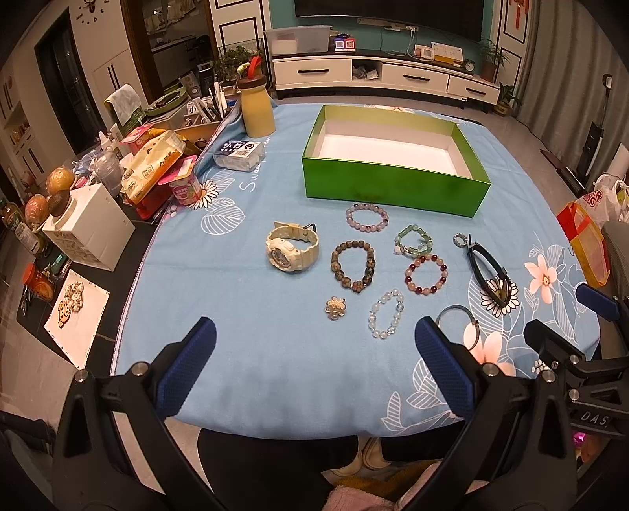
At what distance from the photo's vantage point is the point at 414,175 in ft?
0.961

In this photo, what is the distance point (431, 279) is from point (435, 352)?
8.35 inches

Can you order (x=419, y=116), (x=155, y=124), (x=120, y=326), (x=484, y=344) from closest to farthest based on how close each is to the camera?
1. (x=484, y=344)
2. (x=120, y=326)
3. (x=419, y=116)
4. (x=155, y=124)

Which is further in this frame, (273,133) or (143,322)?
(273,133)

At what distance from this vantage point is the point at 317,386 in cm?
21.4

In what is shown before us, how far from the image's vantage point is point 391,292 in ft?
0.874

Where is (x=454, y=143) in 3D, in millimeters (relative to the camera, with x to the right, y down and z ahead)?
(281, -212, 392)

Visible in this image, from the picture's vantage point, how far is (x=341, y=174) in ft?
1.040

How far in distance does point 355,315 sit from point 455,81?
222.0 centimetres

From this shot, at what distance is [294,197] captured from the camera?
1.208ft

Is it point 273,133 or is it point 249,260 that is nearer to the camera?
point 249,260

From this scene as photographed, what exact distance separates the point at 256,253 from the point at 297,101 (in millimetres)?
1786

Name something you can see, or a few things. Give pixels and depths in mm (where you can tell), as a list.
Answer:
- cream watch (291,249): 265 mm
- small brooch (335,308): 251 mm
- yellow bottle (258,105): 436 mm
- white box (91,228)
- clear case (240,153)
- empty green box (393,188): 320 mm

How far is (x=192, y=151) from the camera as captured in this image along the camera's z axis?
45.4 cm

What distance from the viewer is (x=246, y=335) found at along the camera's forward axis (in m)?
0.248

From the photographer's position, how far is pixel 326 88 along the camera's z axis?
5.388 feet

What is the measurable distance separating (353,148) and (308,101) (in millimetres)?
1546

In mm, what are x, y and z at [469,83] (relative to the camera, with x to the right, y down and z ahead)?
(1347, -1443, 1395)
